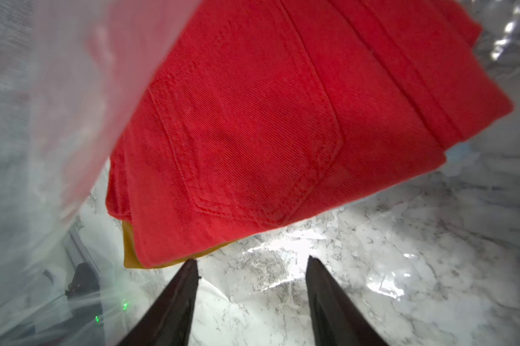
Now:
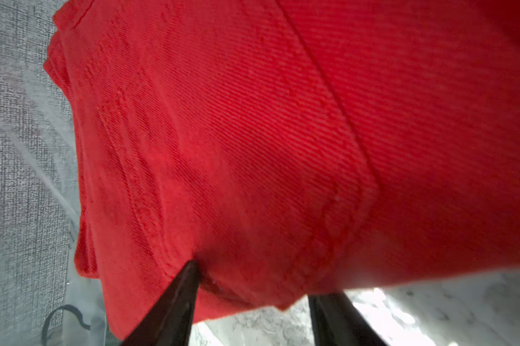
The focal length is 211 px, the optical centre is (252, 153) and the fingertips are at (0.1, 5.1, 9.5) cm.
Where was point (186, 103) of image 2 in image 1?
[234, 93]
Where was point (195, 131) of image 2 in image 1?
[238, 110]
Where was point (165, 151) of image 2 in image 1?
[208, 121]
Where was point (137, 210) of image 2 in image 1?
[178, 161]
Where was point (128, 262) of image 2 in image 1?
[166, 198]
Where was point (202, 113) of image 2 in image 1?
[248, 99]
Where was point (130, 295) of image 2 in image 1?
[164, 224]
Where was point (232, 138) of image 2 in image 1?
[268, 114]
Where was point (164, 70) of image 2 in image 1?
[216, 67]
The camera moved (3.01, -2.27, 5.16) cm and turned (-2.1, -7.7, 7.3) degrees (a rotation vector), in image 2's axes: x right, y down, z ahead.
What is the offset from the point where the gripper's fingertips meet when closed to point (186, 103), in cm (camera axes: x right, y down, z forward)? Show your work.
Same point in image 1: (234, 93)
Lens distortion: small
Corrected for the turn = (234, 93) rotated by (2.1, 7.7, -7.3) degrees = (254, 86)
Disparity in x = 254 - 186 = 68 px
Pixels from centre = 254 - 252 = 2 px
Depth = (focal length * move right - pixels from centre * move ahead) / disparity = (211 * 3.01 - 2 * 5.16) / 68 = (635.11 - 10.32) / 68 = 624.79 / 68 = 9.2 cm
Right of the camera ~ -2.9 cm
Down from the camera ~ -2.0 cm
From the fingertips = (right, down, depth) - fingertips = (-2.9, -2.0, 9.2) - (0.1, 5.1, 9.5) = (-3.0, -7.1, -0.3) cm
Between the fingers? no
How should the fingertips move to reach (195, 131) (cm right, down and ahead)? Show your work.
Same point in image 1: (238, 110)
Lens distortion: small
Corrected for the turn = (238, 110) rotated by (2.1, 7.7, -7.3) degrees = (260, 102)
Disparity in x = 260 - 195 = 65 px
Pixels from centre = 260 - 252 = 8 px
Depth = (focal length * move right - pixels from centre * move ahead) / disparity = (211 * 3.01 - 8 * 5.16) / 65 = (635.11 - 41.28) / 65 = 593.83 / 65 = 9.1 cm
Right of the camera = (x - centre x) * depth / focal length = (195 - 252) * 9.1 / 211 = -2.5 cm
Down from the camera = (y - centre y) * depth / focal length = (131 - 153) * 9.1 / 211 = -0.9 cm
From the fingertips = (right, down, depth) - fingertips = (-2.5, -0.9, 9.1) - (0.1, 5.1, 9.5) = (-2.6, -6.0, -0.4) cm
Between the fingers? no
